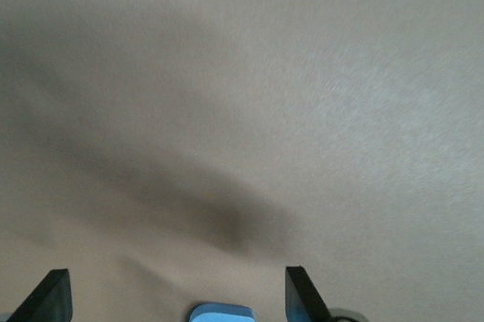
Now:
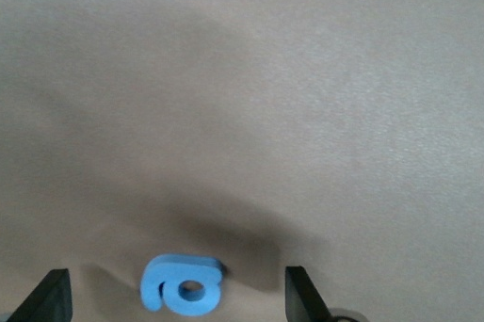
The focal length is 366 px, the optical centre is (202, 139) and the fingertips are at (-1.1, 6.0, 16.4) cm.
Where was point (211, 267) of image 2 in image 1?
[246, 317]
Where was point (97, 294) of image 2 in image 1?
out of view
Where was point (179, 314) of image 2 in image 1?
out of view
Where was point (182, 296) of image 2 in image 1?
out of view
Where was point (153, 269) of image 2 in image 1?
[198, 318]
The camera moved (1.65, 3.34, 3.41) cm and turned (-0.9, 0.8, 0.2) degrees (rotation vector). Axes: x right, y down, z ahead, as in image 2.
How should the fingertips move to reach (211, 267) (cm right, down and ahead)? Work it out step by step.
In image 1: (246, 317)
Lens distortion: small
Corrected for the turn = (246, 317) rotated by (0.9, -0.8, -0.2) degrees = (241, 310)
Shift in y = 310 - 267 = 43 px
Pixels from centre = 310 - 139 = 171 px
Depth = (focal length * move down - pixels from centre * move ahead) / shift = (366 * 3.34 - 171 * 3.41) / 43 = (1222.44 - 583.11) / 43 = 639.33 / 43 = 14.9 cm
Right of the camera = (x - centre x) * depth / focal length = (211 - 202) * 14.9 / 366 = 0.4 cm
Down from the camera = (y - centre y) * depth / focal length = (267 - 139) * 14.9 / 366 = 5.2 cm
Offset = (right, down, depth) - fingertips = (0.4, 5.2, 14.9) - (-1.1, 6.0, 16.4) = (1.5, -0.8, -1.5) cm
If I closed now, would that point be between the fingertips? yes
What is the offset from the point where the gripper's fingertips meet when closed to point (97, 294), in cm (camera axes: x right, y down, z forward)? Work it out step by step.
In image 1: out of view, so can't triangulate
Estimated depth: about 16.1 cm
Right of the camera = (x - centre x) * depth / focal length = (97 - 202) * 16.1 / 366 = -4.6 cm
Down from the camera = (y - centre y) * depth / focal length = (294 - 139) * 16.1 / 366 = 6.8 cm
Offset = (right, down, depth) - fingertips = (-4.6, 6.8, 16.1) - (-1.1, 6.0, 16.4) = (-3.5, 0.8, -0.3) cm
If I closed now, would that point be between the fingertips? maybe
